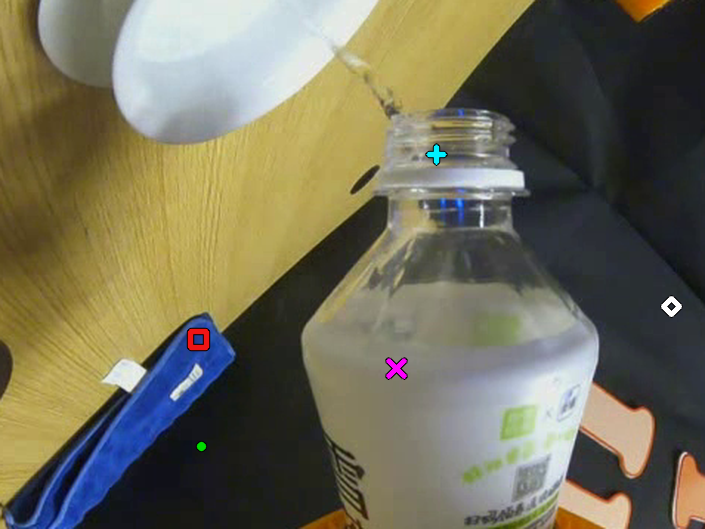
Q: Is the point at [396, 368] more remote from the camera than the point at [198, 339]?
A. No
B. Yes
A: A. No
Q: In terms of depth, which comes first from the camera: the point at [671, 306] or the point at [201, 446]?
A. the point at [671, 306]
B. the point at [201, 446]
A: B. the point at [201, 446]
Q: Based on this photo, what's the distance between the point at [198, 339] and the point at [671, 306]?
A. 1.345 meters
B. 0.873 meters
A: B. 0.873 meters
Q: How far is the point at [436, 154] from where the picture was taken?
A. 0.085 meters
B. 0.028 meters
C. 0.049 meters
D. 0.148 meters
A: A. 0.085 meters
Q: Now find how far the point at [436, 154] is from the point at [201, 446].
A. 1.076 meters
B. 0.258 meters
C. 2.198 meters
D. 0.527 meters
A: D. 0.527 meters
